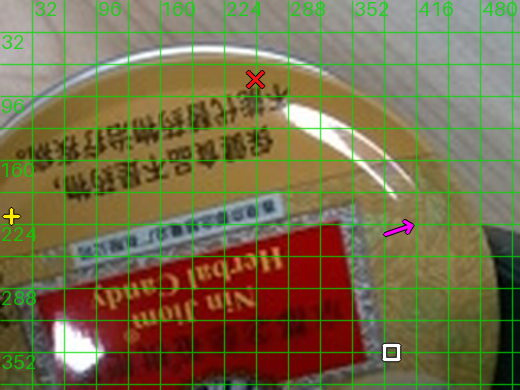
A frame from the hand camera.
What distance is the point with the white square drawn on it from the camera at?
8.2 cm.
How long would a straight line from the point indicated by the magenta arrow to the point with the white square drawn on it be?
1.4 cm.
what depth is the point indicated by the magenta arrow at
8.0 cm.
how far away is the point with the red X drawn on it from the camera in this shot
7.5 cm.
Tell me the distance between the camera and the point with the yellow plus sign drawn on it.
7.2 cm.
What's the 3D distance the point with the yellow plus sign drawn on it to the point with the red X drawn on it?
3.0 cm.
